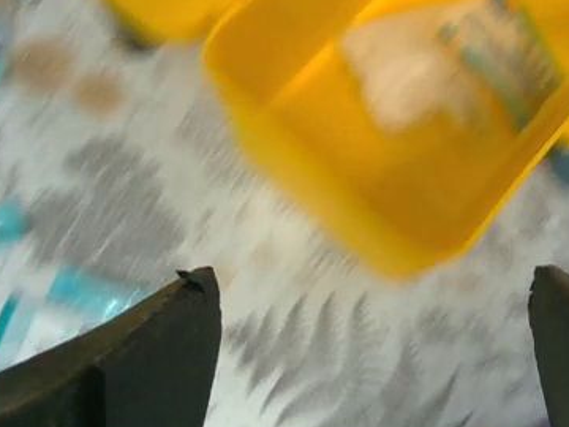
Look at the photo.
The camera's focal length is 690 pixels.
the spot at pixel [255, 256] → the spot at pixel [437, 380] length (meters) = 0.13
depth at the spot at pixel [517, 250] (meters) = 0.42
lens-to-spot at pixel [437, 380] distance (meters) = 0.41
